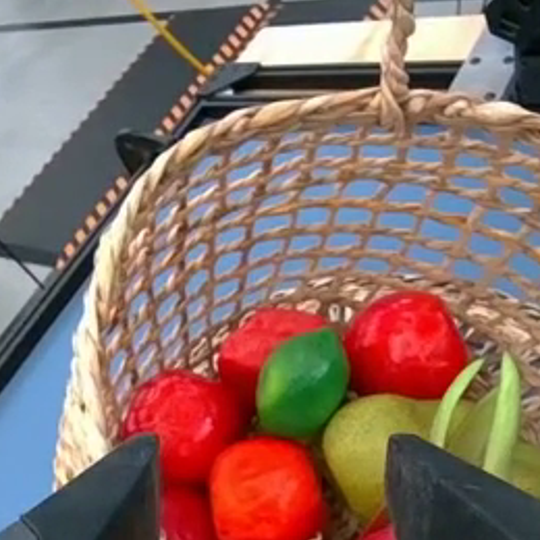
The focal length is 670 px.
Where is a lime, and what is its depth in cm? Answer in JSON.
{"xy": [304, 381], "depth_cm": 38.5}
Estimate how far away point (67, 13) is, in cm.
353.9
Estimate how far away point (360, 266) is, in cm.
46.7
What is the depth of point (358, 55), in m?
0.74
